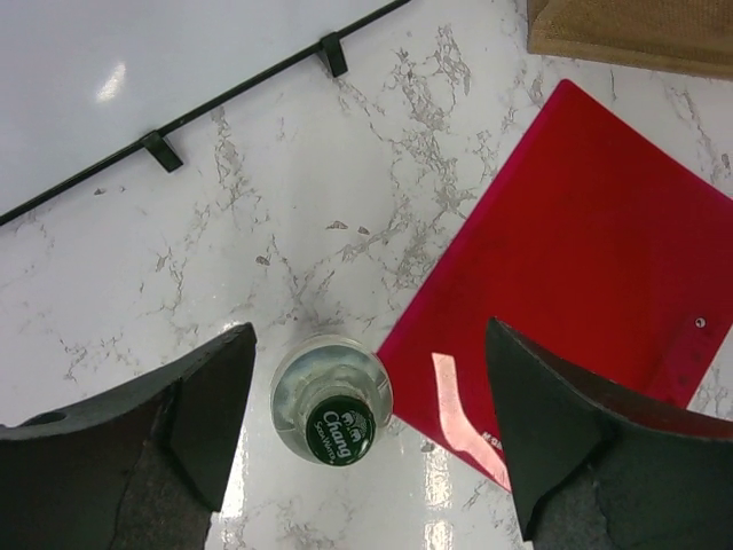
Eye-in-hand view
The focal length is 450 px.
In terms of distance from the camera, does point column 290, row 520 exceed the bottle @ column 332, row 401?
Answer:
yes
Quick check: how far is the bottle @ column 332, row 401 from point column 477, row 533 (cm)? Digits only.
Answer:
24.8
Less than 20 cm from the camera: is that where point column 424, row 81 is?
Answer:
no
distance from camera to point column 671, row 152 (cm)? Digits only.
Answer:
39.5
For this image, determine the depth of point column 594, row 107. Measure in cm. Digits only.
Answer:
38.6
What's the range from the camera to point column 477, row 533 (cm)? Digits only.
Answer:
34.4
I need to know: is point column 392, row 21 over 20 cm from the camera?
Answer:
yes
